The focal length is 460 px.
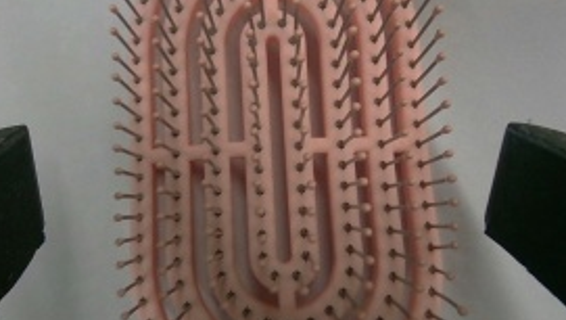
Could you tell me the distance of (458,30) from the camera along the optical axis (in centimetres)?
12.4

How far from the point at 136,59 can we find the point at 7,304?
71mm

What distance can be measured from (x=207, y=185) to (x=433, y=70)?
0.065 meters

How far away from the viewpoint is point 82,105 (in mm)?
115

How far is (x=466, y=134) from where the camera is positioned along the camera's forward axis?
12.1 centimetres

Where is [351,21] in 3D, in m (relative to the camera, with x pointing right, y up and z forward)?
(0.016, 0.033, 0.111)

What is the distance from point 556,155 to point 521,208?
1.2 centimetres

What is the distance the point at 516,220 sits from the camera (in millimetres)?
85

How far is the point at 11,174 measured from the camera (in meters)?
0.071

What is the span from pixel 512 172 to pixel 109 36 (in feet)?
0.327

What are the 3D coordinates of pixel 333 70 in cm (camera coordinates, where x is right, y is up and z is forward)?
(1.2, 2.1, 11.0)

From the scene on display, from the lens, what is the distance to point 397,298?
103 millimetres

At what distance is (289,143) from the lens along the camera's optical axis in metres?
0.106

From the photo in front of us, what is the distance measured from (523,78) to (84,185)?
0.382ft

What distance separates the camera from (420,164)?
0.362 feet

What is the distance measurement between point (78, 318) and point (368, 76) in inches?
3.67

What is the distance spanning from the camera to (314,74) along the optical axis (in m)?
0.112

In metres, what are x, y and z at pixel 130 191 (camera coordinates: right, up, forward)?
(-0.039, -0.008, 0.114)

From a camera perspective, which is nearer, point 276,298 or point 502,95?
point 276,298
